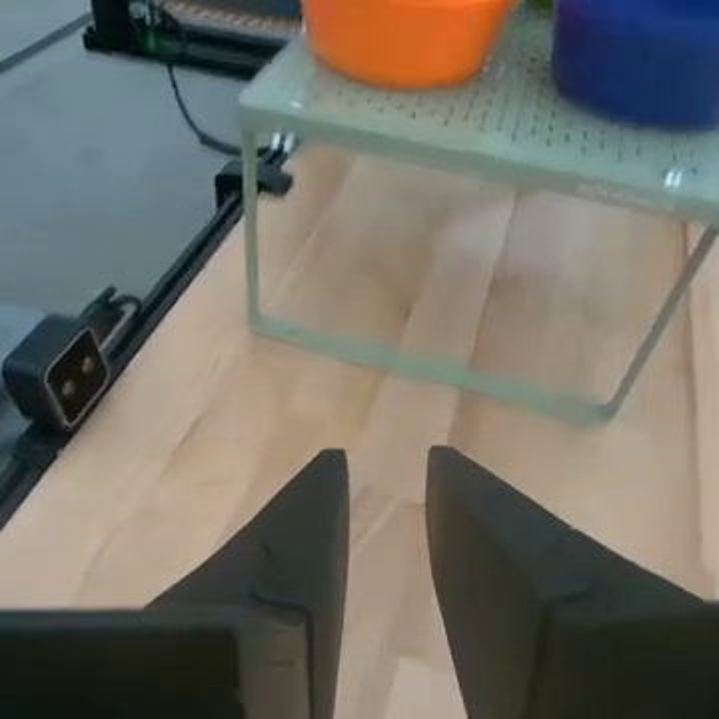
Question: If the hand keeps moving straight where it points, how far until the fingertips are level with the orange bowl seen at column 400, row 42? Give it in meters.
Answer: 0.251

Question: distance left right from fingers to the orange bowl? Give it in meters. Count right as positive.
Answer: +0.023

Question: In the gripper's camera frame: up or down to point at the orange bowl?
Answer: up

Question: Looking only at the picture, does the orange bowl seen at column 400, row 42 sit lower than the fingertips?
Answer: no

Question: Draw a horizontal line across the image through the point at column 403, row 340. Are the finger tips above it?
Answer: no

